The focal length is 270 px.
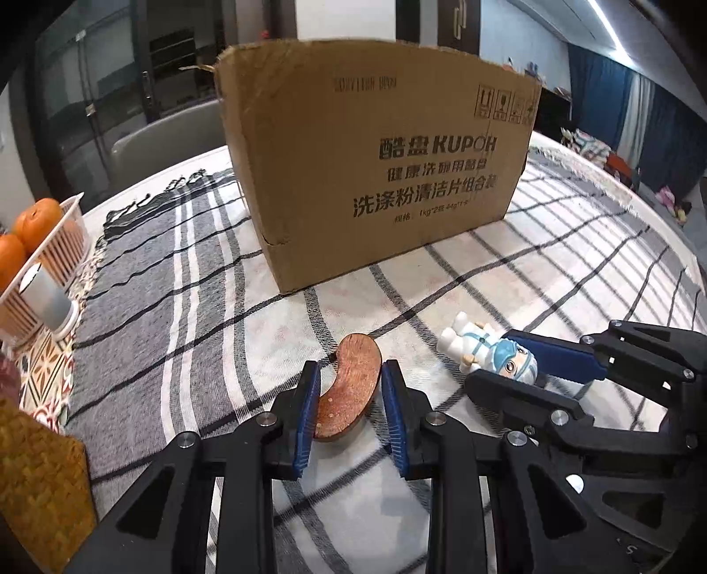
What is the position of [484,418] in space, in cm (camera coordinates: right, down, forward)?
(7.0, 6.2, 12.0)

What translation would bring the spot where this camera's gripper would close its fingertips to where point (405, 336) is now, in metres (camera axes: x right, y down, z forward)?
(0.033, -0.014, 0.025)

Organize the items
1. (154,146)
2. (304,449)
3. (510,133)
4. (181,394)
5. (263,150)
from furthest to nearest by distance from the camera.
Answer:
(154,146)
(510,133)
(181,394)
(263,150)
(304,449)

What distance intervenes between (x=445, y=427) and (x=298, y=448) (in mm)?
45

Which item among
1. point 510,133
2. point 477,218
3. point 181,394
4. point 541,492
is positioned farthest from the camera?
point 477,218

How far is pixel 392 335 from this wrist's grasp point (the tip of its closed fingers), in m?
0.04

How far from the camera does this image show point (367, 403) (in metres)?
0.11

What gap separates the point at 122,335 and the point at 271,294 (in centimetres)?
13.1

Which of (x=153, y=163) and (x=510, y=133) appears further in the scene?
(x=153, y=163)

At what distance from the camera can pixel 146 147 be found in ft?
1.28

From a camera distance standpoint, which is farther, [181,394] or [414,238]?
[414,238]

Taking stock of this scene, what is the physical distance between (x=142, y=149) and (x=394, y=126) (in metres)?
0.59

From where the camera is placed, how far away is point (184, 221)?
255mm

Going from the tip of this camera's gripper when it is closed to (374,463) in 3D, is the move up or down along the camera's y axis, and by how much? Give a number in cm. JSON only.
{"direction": "down", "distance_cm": 4.1}

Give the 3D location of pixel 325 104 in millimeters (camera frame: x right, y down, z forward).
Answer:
(-11, -86, 97)

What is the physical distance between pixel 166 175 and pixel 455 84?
1.674 feet

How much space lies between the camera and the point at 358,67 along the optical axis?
0.09m

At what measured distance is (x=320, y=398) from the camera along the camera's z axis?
11.5 centimetres

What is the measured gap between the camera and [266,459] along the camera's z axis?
0.07 m

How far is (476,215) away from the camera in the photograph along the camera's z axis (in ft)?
0.69

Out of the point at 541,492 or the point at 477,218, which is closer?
the point at 541,492

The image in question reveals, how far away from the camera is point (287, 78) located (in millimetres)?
81

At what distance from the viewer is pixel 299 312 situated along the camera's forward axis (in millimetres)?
169

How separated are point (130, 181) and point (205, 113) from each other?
22.3 cm

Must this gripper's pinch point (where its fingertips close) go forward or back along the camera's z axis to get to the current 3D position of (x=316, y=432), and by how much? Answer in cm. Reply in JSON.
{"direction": "back", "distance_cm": 2.8}

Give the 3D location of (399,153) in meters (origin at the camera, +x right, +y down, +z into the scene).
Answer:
(0.027, -0.081, 0.133)

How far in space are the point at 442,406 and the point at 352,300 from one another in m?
0.09
